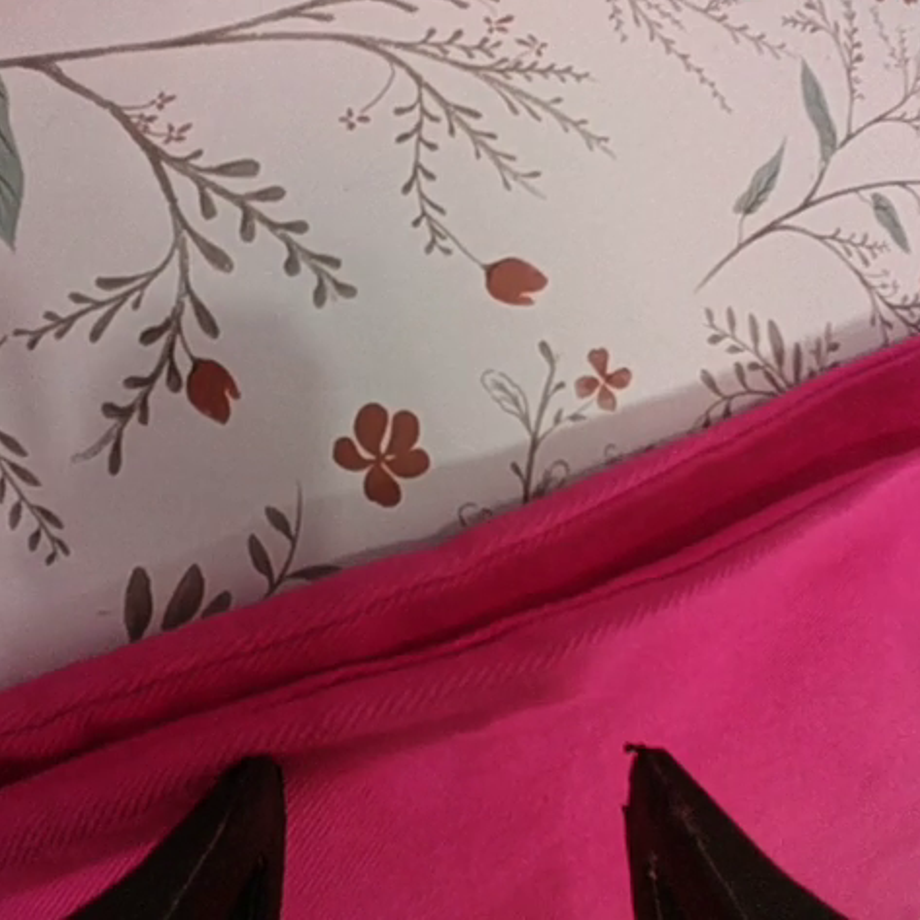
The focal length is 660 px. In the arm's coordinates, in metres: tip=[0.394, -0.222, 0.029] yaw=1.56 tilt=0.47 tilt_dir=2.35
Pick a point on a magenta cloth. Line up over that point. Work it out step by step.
Magenta cloth: pixel (815, 598)
Going straight down, the gripper lands at: (432, 743)
Error right in the picture ≈ 0.088 m
Error up in the picture ≈ 0.013 m
Picture right, in the arm's axes = (cos(yaw), sin(yaw)) = (cos(1.56), sin(1.56)) = (0.011, 1.000)
Picture up, in the arm's axes = (-sin(yaw), cos(yaw)) = (-1.000, 0.011)
Move = error right · picture right + error up · picture up = 0.088 · (0.011, 1.000) + 0.013 · (-1.000, 0.011) = (-0.012, 0.088) m
Target = tip + move = (0.394, -0.222) + (-0.012, 0.088) = (0.382, -0.134) m
Length of the move = √((-0.012)² + 0.088²) = 0.089 m
Already lined up (within 0.02 m)? 0.089 ≥ 0.02, so no
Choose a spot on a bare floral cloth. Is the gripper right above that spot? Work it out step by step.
Bare floral cloth: pixel (246, 288)
Going straight down, the gripper lands at: (432, 743)
Error right in the picture ≈ -0.027 m
Error up in the picture ≈ 0.076 m
Picture right, in the arm's axes = (cos(yaw), sin(yaw)) = (cos(1.56), sin(1.56)) = (0.011, 1.000)
Picture up, in the arm's axes = (-sin(yaw), cos(yaw)) = (-1.000, 0.011)
Move = error right · picture right + error up · picture up = -0.027 · (0.011, 1.000) + 0.076 · (-1.000, 0.011) = (-0.076, -0.026) m
Target = tip + move = (0.394, -0.222) + (-0.076, -0.026) = (0.318, -0.248) m
Length of the move = √((-0.076)² + (-0.026)²) = 0.080 m
Lined up (within 0.02 m)? 0.080 ≥ 0.02, so no
